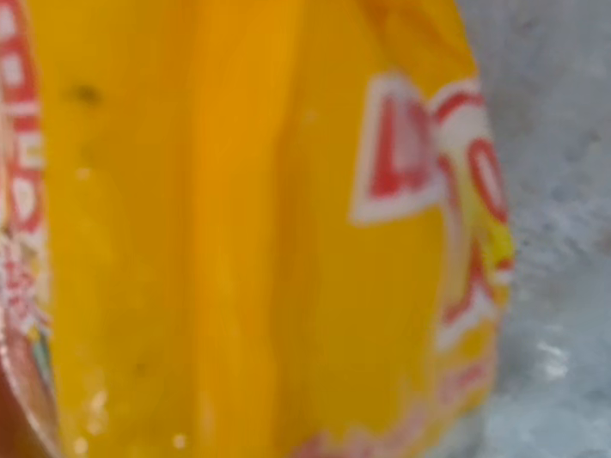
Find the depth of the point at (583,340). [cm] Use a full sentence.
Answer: The estimated depth of the point at (583,340) from the camera is 10.1 cm.
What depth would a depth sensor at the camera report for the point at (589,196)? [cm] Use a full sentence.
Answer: From the lens, the point at (589,196) is about 9.2 cm away.
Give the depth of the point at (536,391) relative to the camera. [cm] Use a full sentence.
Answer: Relative to the camera, the point at (536,391) sits at a depth of 10.5 cm.
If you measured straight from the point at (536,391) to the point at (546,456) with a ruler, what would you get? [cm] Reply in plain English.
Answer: Straight-line distance, the point at (536,391) to the point at (546,456): 1.3 cm.
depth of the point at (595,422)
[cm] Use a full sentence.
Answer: Seen from the camera, the point at (595,422) lies at a depth of 10.6 cm.
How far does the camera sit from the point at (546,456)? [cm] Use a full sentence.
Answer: The distance from the camera to the point at (546,456) is 11.0 cm.
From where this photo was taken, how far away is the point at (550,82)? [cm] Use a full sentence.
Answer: Looking through the camera, the point at (550,82) is about 8.7 cm away.
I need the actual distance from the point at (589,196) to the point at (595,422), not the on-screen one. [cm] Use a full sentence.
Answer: The estimated distance from the point at (595,422) to the point at (589,196) is 3.8 cm.
